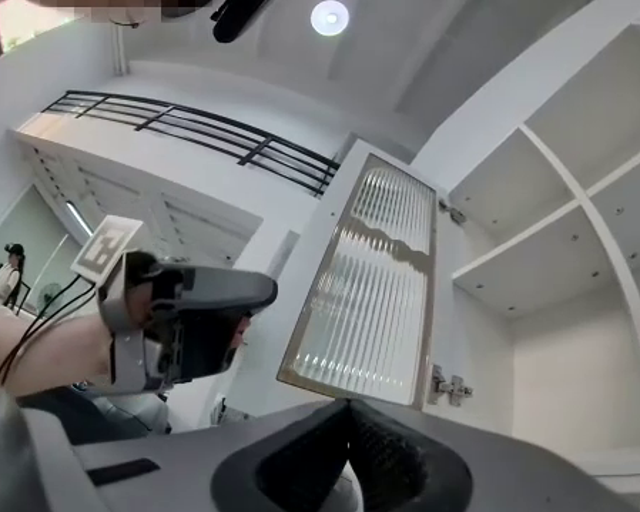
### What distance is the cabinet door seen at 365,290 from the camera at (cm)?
32.3 centimetres or so.

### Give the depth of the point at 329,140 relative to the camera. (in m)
Around 3.406 metres.

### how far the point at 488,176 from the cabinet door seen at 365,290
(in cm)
roughly 49.0 centimetres

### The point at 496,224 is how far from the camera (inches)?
It's 21.8 inches away.

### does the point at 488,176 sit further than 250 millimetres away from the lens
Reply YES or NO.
YES

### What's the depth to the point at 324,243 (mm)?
It's roughly 348 millimetres from the lens.

